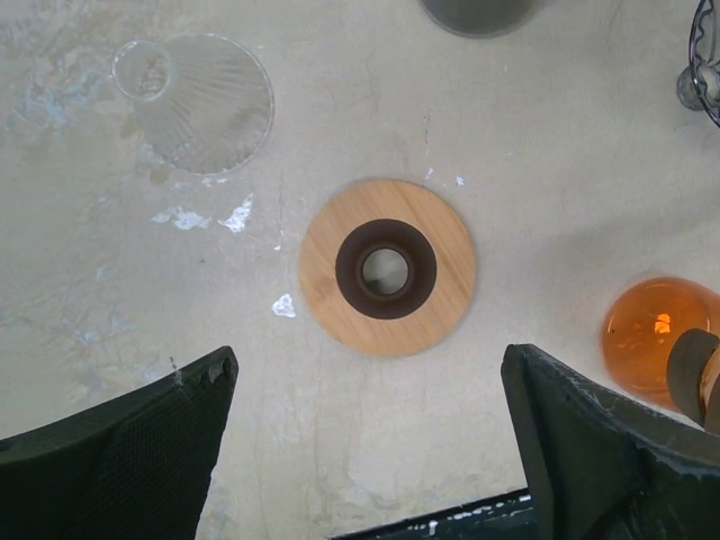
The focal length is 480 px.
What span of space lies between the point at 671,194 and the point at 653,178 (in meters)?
0.017

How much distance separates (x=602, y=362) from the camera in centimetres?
33.2

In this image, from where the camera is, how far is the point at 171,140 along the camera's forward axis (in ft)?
1.139

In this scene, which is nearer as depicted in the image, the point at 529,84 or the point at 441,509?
the point at 529,84

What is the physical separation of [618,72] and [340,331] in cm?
25.9

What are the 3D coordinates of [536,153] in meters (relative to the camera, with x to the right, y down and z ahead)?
(0.122, -0.080, 0.324)

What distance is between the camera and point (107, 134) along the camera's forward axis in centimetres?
35.1

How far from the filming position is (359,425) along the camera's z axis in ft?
1.163

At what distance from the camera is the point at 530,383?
0.131 meters

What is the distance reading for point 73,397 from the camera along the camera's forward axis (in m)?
0.373

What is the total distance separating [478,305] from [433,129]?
126mm

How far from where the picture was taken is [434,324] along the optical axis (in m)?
0.330

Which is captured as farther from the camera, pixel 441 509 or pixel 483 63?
pixel 441 509

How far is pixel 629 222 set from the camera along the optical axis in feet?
1.055

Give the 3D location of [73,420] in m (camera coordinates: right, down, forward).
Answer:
(-0.054, 0.028, 0.096)

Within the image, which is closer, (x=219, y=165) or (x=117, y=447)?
(x=117, y=447)

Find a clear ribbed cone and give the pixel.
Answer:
(197,102)

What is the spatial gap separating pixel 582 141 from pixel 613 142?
22 mm
